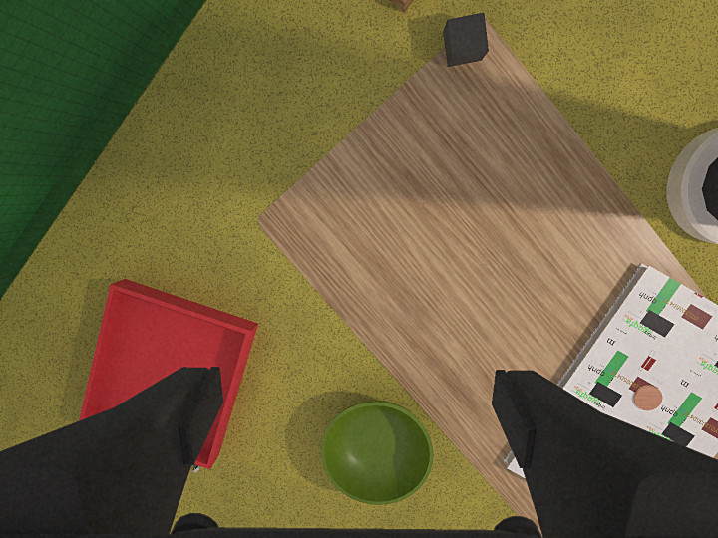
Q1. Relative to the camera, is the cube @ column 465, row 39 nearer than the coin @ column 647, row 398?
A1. yep

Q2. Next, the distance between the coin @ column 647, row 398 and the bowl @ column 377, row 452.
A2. It comes to 8.9 inches.

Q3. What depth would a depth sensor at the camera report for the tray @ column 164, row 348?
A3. 15.9 inches, roughly.

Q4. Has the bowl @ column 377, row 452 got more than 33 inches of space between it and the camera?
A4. nope

